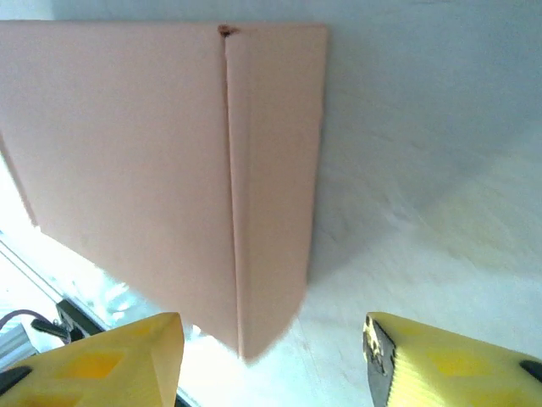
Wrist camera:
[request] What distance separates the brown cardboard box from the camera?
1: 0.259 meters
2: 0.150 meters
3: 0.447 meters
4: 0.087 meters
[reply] 4
